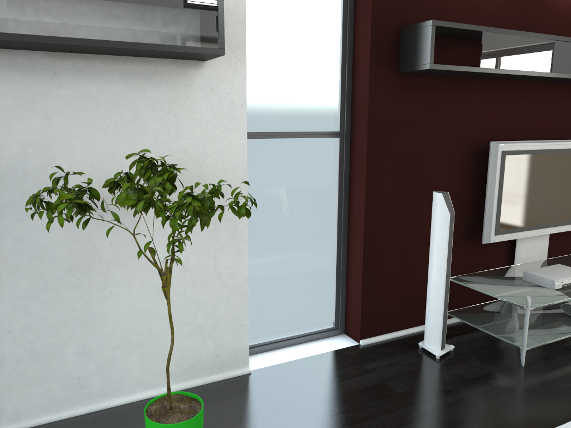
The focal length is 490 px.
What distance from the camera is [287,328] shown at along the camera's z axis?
3.65m

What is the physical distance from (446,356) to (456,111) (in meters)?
1.82

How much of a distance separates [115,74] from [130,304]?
1.28 m

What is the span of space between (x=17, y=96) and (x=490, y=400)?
122 inches

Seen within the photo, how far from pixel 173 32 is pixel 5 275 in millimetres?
1499

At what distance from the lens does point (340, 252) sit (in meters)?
3.75

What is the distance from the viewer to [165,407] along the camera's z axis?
2.42 m

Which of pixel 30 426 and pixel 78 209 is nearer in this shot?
pixel 78 209

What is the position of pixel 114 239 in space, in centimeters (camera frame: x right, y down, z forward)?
(-95, 14, 276)

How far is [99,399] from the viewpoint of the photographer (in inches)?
113

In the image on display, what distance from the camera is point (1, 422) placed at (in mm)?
2648

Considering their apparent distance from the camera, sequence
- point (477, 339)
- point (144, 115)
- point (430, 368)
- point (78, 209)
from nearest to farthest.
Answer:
1. point (78, 209)
2. point (144, 115)
3. point (430, 368)
4. point (477, 339)

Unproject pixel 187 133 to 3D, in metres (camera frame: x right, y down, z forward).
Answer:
(-0.57, -0.46, 2.85)

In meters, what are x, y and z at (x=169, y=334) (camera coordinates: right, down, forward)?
(-0.71, 0.73, 3.00)

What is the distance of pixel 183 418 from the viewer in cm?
233

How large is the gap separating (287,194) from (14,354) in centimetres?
189

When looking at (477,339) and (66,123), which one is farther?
(477,339)

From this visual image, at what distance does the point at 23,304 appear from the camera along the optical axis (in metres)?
2.60

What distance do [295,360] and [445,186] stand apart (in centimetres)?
175

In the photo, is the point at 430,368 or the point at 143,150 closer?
the point at 143,150

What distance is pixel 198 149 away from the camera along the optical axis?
2.89 meters

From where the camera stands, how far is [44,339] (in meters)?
2.68

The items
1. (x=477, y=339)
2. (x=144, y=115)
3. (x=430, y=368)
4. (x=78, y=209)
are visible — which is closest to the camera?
(x=78, y=209)
